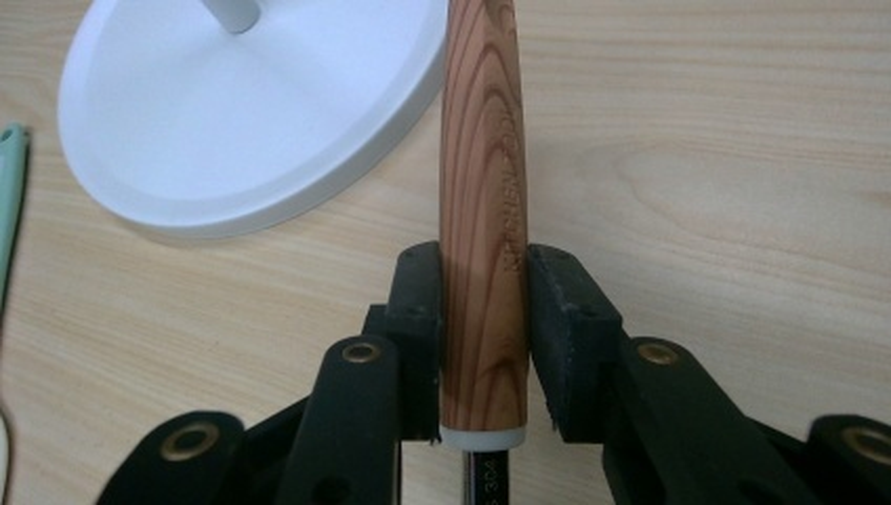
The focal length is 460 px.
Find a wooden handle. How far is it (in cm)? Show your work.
Location: (484, 158)
Edge pixels: (442, 215), (524, 215)
Size in the image = 524 − 442 = 82 px
Actual size ≈ 1.5 cm
Depth = focal length × actual size ÷ size in the image = 460 × 1.5 ÷ 82 = 8.4 cm
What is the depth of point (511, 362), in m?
0.077
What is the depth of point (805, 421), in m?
0.117
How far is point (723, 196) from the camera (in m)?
0.139
